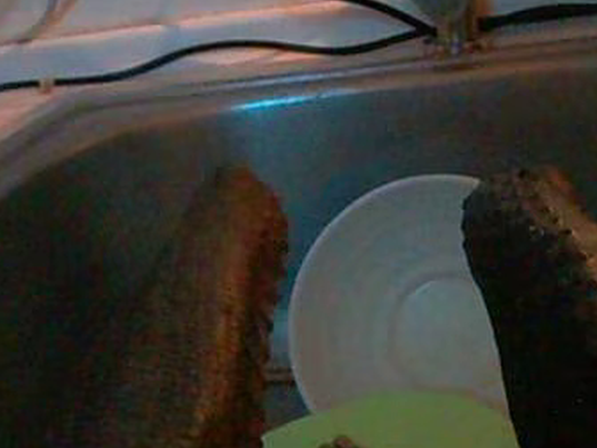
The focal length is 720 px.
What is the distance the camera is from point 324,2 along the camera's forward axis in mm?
502

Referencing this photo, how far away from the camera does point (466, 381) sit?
404 mm

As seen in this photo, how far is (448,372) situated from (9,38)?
410 mm

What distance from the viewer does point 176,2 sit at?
52.4 centimetres

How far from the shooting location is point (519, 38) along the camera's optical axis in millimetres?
460

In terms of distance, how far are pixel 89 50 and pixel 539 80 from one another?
13.04 inches

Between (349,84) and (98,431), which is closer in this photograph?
(98,431)

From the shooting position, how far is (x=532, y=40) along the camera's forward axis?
0.456 meters

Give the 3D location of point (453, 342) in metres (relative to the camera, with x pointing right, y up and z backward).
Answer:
(0.090, -0.068, -0.414)

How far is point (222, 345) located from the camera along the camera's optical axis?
67mm

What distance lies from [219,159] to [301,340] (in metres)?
0.126

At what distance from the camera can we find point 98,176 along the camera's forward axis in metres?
0.426

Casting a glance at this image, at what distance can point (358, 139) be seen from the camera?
45.4 cm

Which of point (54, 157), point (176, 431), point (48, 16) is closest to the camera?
point (176, 431)

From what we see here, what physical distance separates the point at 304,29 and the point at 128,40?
0.445ft

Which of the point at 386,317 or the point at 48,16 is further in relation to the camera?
the point at 48,16

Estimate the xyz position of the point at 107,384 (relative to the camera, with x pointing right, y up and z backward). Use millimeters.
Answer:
(-17, -14, -64)

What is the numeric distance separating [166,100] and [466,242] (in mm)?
388

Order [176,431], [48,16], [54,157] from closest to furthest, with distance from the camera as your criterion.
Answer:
[176,431] → [54,157] → [48,16]

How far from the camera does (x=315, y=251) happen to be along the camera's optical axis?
1.440 ft

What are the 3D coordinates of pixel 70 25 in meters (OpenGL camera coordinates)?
(-0.177, 0.153, -0.540)

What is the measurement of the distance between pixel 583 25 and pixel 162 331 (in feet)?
1.539

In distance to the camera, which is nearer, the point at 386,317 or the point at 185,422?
the point at 185,422
